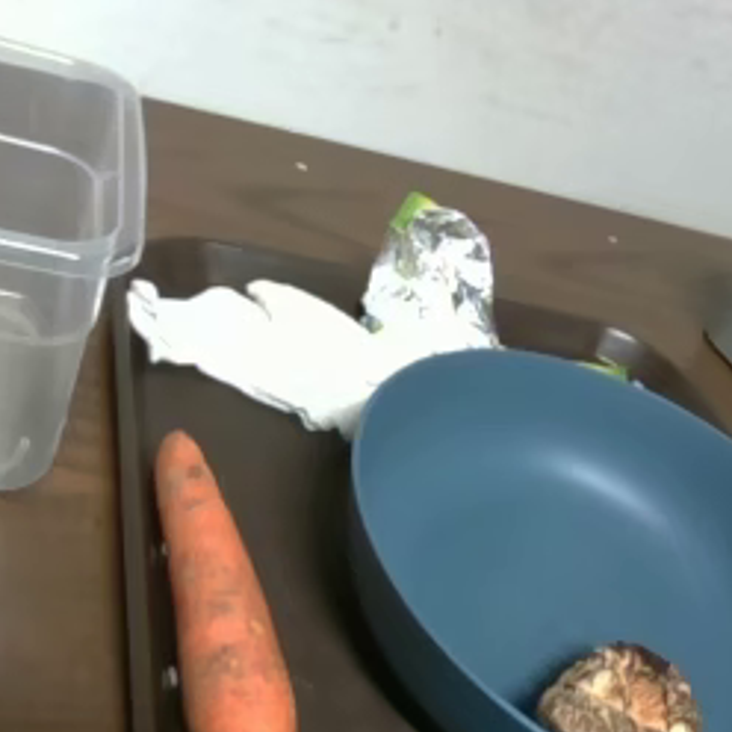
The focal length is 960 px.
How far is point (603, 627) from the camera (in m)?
0.349
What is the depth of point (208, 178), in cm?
52.3
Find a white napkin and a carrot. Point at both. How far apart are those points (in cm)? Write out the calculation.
White napkin: pixel (267, 340), depth ~ 38.9 cm
Carrot: pixel (234, 677), depth ~ 25.0 cm
Offset in the image plane ~ 10.7 cm
Depth offset = 38.9 - 25.0 = 13.9 cm
Distance = sqrt(offset in the image plane**2 + depth offset**2) = sqrt(10.7**2 + 13.9**2) = 17.5 cm
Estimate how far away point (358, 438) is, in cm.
30.7
